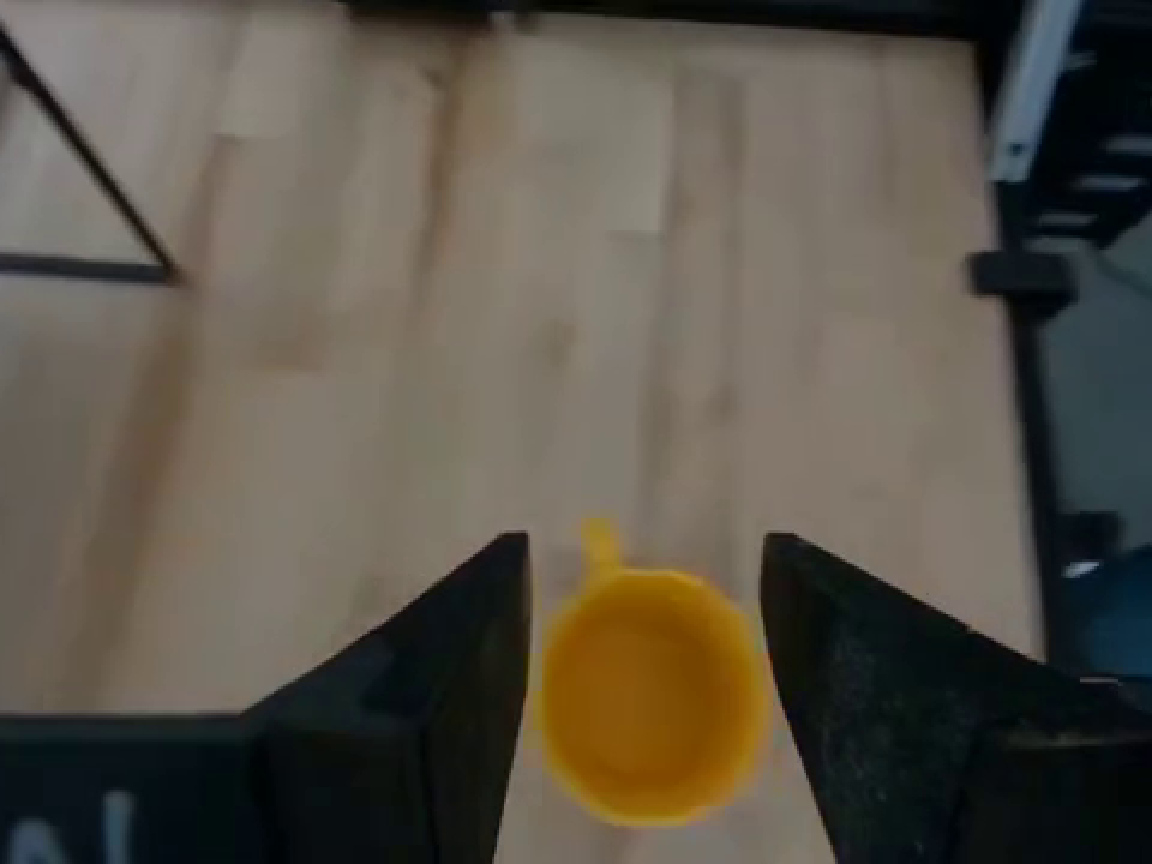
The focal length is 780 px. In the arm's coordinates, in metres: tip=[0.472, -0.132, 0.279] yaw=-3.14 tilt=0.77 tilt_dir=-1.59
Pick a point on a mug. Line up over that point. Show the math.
Mug: at (642, 692)
Going straight down, the gripper lands at: (601, 715)
Error right in the image ≈ 0.018 m
Error up in the image ≈ 0.010 m
Image right, in the arm's axes = (cos(yaw), sin(yaw)) = (cos(-3.14), sin(-3.14)) = (-1.000, -0.002)
Image up, in the arm's axes = (-sin(yaw), cos(yaw)) = (0.002, -1.000)
Move = error right × image right + error up × image up = 0.018 × (-1.000, -0.002) + 0.010 × (0.002, -1.000) = (-0.018, -0.010) m
Goal = tip + move = (0.472, -0.132) + (-0.018, -0.010) = (0.454, -0.142) m
Length of the move = √((-0.018)² + (-0.010)²) = 0.021 m
Lined up before the move (within 0.02 m)? 0.021 ≥ 0.02, so no
